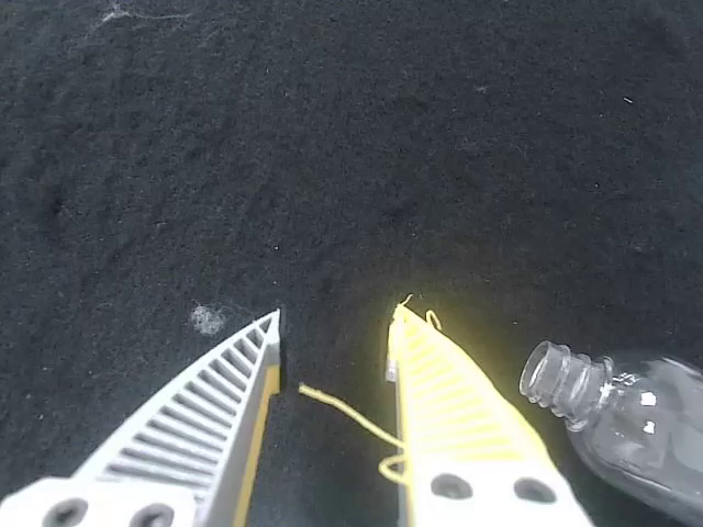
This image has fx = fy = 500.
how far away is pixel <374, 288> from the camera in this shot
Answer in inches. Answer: 6.9 in
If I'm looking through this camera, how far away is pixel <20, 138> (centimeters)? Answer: 19.4 cm
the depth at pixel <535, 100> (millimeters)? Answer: 214 mm
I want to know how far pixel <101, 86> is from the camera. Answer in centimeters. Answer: 20.6 cm
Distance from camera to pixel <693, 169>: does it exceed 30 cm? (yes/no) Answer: no
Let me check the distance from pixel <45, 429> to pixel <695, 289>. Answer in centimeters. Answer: 22.5 cm
